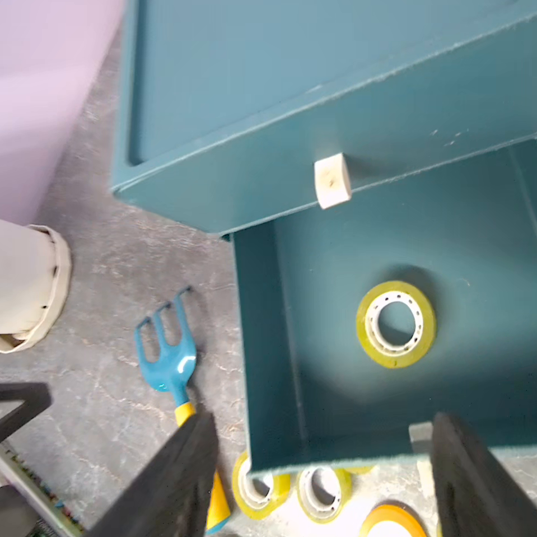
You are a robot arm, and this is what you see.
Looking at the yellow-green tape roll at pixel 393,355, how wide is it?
Best guess: 4.8 centimetres.
